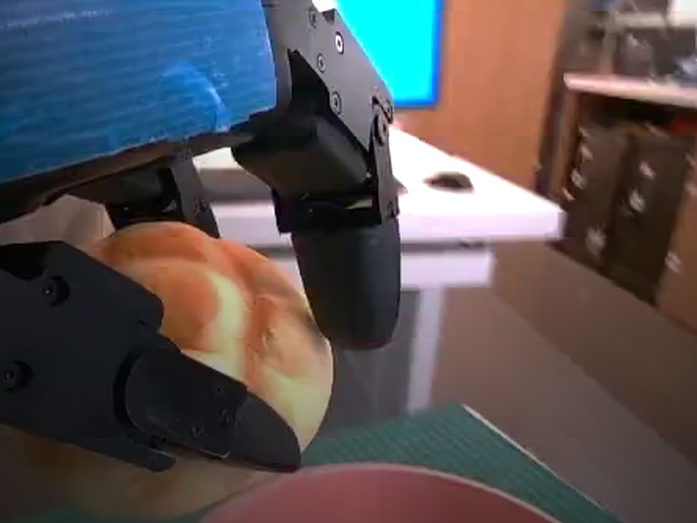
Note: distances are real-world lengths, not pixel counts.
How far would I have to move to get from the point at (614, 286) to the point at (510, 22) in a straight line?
4.1 ft
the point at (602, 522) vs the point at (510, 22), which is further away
the point at (510, 22)
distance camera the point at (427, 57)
3.8 ft
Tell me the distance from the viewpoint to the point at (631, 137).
8.8 ft
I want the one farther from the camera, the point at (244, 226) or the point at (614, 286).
the point at (614, 286)
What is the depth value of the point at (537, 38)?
9.7 ft
